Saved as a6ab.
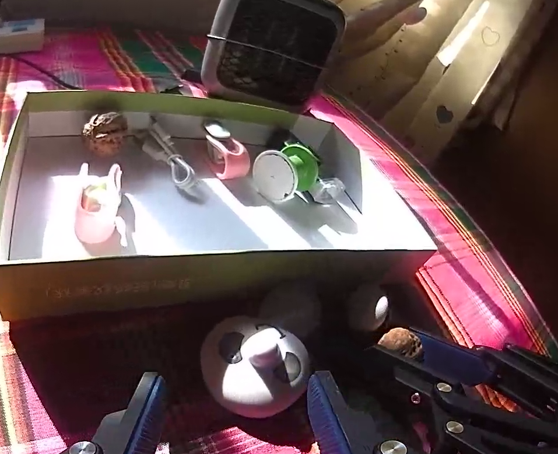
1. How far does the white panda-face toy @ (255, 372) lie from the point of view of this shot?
126 millimetres
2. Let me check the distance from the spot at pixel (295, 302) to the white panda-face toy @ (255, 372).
42 millimetres
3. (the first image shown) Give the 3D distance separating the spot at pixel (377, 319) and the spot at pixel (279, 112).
174 millimetres
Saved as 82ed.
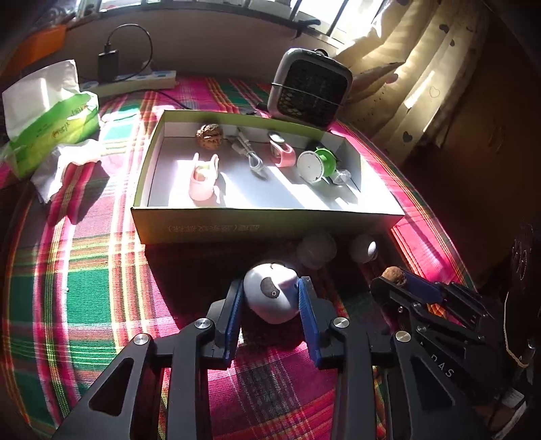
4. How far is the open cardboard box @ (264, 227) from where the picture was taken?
138 millimetres
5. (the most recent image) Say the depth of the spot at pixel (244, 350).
106 millimetres
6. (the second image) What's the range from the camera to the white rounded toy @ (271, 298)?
109 millimetres
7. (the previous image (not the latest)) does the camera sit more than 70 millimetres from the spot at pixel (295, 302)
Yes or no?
Yes
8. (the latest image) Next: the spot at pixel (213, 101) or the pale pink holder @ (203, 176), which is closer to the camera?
The pale pink holder @ (203, 176)
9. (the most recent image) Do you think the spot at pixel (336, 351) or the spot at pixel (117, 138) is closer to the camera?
The spot at pixel (336, 351)
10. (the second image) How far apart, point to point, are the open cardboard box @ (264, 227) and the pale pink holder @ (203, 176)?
67 millimetres
